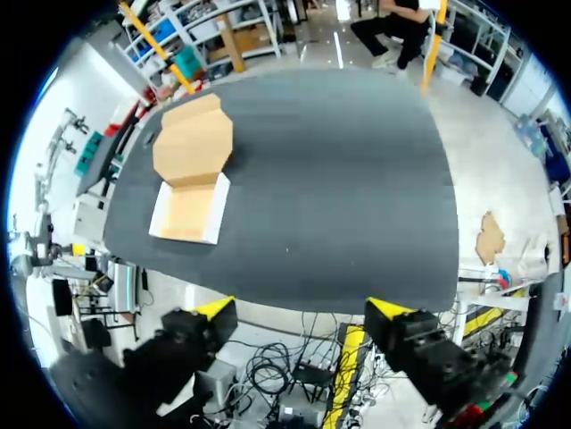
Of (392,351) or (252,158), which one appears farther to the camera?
(252,158)

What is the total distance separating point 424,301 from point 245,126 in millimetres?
571

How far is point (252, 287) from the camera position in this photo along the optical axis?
0.327 meters

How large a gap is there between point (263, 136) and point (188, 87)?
1.091 metres

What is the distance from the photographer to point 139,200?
450 mm

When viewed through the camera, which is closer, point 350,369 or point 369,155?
point 369,155

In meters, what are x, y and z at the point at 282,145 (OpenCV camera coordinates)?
(-0.036, -0.189, 0.389)

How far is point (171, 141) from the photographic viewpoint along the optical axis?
0.337m

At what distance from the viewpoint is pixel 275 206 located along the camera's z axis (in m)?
0.355

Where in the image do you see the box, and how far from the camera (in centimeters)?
(186, 206), 39.4 centimeters

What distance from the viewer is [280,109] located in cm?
42.1

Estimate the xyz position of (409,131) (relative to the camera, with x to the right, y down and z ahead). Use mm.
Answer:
(271, -237, 350)

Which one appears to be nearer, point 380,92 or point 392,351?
point 392,351

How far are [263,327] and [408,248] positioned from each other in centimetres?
95.6

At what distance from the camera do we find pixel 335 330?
0.932 metres

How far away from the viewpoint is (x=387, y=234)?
0.310 meters

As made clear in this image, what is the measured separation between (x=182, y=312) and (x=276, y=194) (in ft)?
1.011

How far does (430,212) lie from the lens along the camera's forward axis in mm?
303
